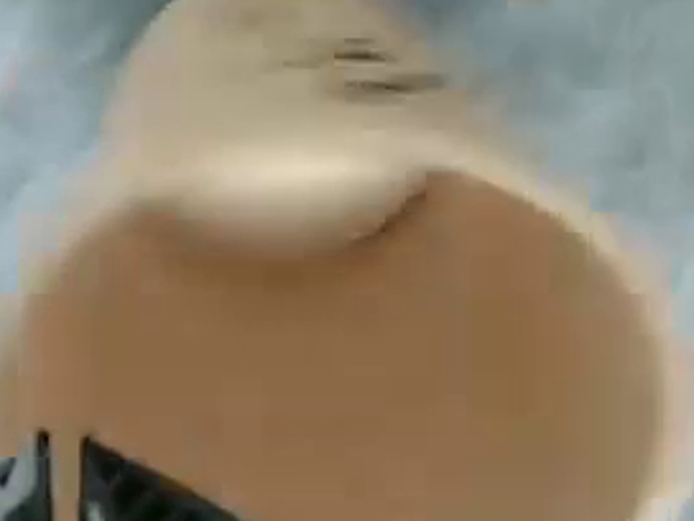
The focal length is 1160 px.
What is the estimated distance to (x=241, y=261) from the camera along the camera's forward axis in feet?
0.608

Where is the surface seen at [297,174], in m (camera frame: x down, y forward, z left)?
(-0.013, 0.179, 0.008)

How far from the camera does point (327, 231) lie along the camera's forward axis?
7.28 inches

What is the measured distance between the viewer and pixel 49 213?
185 millimetres

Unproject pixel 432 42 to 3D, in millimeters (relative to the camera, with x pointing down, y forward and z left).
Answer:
(-33, 181, -13)

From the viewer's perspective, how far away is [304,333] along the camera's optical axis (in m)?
0.178

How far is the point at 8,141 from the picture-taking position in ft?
0.590

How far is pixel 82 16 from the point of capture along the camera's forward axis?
17.4cm

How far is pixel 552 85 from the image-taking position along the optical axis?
0.609 feet

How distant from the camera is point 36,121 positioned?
0.588ft

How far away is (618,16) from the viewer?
18.3 centimetres
